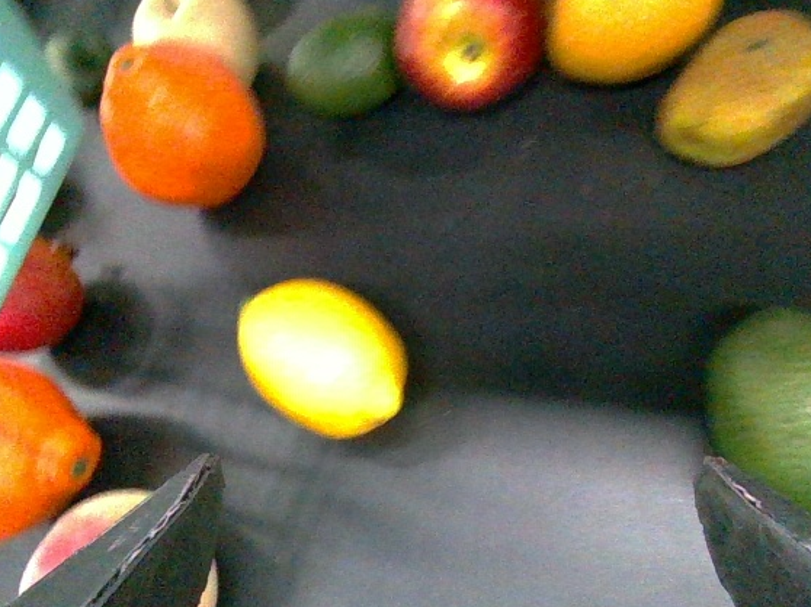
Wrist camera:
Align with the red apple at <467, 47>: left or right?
right

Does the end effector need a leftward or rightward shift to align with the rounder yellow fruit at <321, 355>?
left

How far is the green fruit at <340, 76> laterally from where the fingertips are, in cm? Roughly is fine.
left 5 centimeters

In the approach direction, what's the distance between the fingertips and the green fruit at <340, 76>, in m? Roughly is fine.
around 0.30 meters

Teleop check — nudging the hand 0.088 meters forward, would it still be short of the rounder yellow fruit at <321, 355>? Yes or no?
yes

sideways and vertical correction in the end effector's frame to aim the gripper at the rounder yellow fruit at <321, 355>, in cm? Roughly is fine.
left 5 centimeters / down 6 centimeters

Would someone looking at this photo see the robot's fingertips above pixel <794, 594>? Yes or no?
yes

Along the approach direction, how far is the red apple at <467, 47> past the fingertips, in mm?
around 259 millimeters

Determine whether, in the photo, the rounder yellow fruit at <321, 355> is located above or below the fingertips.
above

